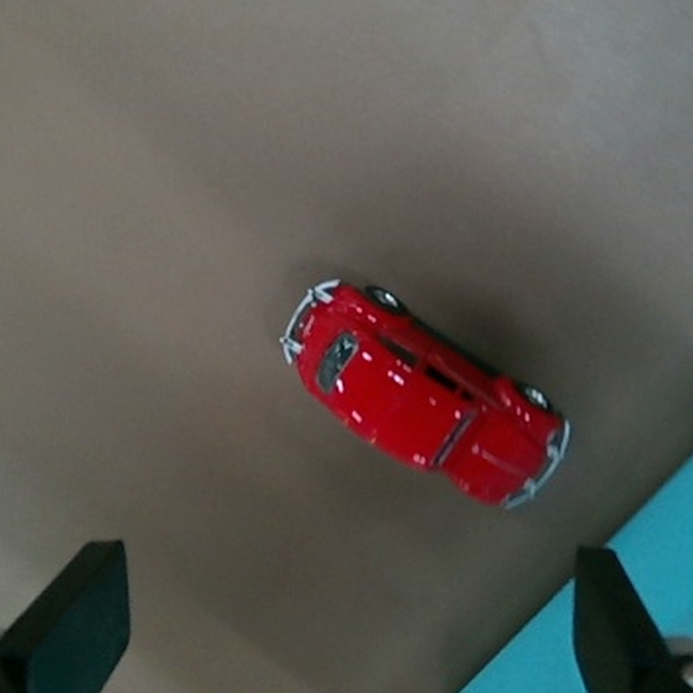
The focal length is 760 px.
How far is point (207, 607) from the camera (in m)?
0.345
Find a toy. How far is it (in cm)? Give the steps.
Pixel: (426, 394)
Opposite edges: (296, 312), (546, 479)
Size in pixels = √((546 − 296)² + (479 − 312)²) = 301 px
Real size ≈ 11.1 cm
Depth = focal length × real size ÷ size in pixels = 760 × 11.1 ÷ 301 = 28.0 cm
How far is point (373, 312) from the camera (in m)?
0.275
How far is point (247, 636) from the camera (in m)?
0.345
